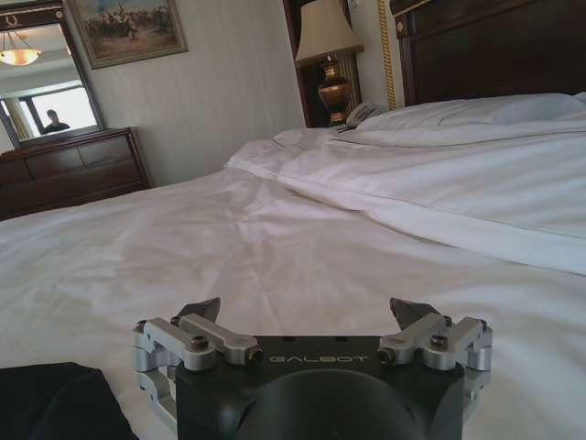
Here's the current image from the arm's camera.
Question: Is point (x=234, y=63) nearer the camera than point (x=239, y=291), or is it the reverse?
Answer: Point (x=239, y=291).

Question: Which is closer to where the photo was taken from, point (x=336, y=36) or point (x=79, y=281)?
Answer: Point (x=79, y=281).

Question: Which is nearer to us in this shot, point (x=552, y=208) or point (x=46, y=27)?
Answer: Point (x=552, y=208).

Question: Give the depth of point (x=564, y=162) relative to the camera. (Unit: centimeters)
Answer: 39.2 cm.

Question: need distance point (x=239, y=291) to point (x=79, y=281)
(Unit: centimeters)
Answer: 32.2 cm.

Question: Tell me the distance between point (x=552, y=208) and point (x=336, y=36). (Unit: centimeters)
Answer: 196.4 cm.

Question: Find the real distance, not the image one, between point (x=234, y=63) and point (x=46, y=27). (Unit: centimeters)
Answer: 145.3 cm.

